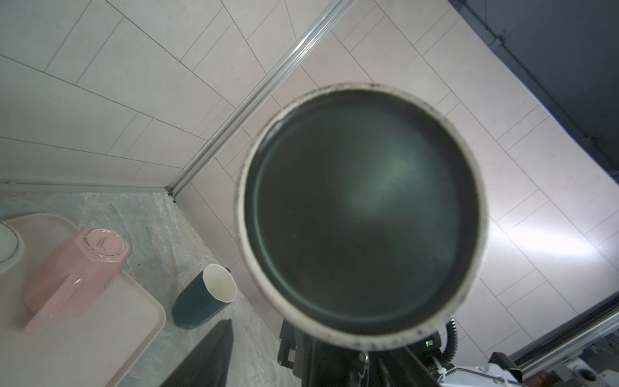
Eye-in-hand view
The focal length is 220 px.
teleop check: sideways distance from claw to the pale pink rectangular tray at pixel [87, 350]?
left 298mm
Say whether the arm needs to shift left or right to align with the pink mug at pixel [76, 273].
left
Is the teal mug at pixel [209, 292] on the gripper's right or left side?
left
tcp to the pale pink rectangular tray at pixel [87, 350] along the approach axis, how far
119mm
Would moving the gripper 90mm in its pointing direction leave it still before the teal mug at pixel [209, 292]?
yes
Would the gripper still be short of the pink mug at pixel [76, 273] after advancing 90mm in the direction it points?
yes
